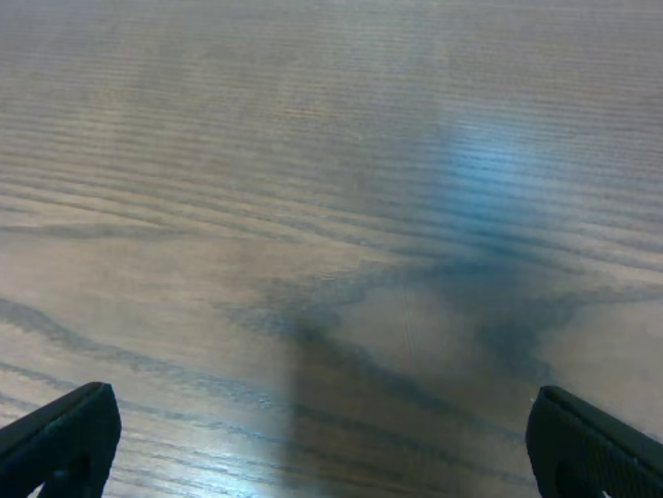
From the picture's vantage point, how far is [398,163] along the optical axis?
0.774 feet

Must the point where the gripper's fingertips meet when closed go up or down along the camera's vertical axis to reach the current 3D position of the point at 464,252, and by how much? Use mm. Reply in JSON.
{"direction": "up", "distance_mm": 32}

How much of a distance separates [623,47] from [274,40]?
0.202 m

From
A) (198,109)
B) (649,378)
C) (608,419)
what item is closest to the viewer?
(608,419)

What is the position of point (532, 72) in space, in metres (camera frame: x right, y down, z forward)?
(0.112, -0.098, 0.253)

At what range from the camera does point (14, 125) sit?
268 mm

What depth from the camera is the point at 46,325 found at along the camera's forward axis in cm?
21.6

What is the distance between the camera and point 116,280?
0.222 metres

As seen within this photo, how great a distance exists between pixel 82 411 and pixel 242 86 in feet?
0.732

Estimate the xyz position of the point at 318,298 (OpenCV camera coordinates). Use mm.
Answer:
(-6, 23, 211)

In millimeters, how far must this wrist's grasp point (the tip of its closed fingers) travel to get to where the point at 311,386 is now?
104

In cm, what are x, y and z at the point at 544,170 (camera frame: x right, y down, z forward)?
(10.7, -3.9, 22.8)

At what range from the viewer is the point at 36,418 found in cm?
7.3

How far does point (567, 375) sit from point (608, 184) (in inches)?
3.85

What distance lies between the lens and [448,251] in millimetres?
215

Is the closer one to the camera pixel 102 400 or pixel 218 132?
pixel 102 400

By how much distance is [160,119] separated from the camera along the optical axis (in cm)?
26.0

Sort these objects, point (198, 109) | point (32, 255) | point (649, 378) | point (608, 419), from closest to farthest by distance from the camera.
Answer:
1. point (608, 419)
2. point (649, 378)
3. point (32, 255)
4. point (198, 109)

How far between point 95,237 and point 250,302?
0.094m

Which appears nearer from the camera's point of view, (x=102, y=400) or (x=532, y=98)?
(x=102, y=400)

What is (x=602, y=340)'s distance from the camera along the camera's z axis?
0.194 m

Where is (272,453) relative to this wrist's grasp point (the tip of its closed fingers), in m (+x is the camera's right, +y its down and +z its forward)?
(-0.021, 0.051, 0.091)

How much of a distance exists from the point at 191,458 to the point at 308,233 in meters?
0.114

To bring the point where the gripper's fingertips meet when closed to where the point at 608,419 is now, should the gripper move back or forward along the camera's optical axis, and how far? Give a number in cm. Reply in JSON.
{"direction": "back", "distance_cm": 1.7}

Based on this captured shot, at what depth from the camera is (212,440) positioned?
190 millimetres
